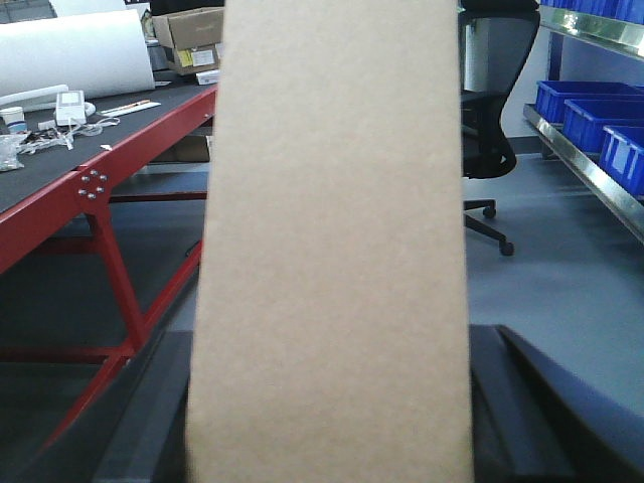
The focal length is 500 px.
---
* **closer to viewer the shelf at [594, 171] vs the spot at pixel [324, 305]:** The spot at pixel [324, 305]
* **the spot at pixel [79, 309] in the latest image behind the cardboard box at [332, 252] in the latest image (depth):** 1.96 m
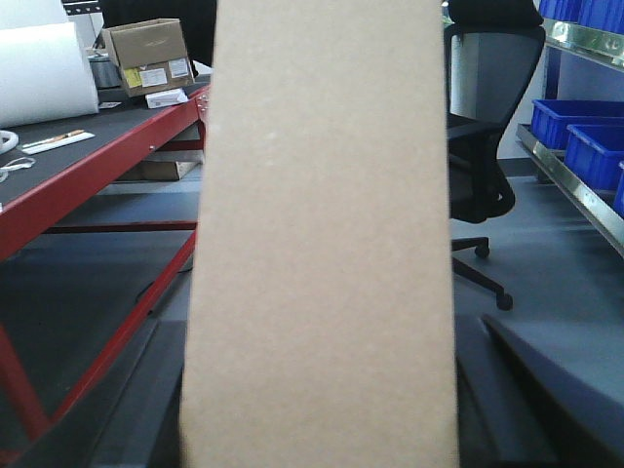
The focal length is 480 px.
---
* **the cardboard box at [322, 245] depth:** 0.08 m
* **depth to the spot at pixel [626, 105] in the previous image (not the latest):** 2.28 m
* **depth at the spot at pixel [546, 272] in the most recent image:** 1.96 m
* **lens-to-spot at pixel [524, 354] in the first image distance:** 0.09 m
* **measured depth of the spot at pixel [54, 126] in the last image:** 1.66 m
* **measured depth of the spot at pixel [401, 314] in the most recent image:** 0.09 m
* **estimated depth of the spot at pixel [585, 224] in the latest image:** 2.26 m
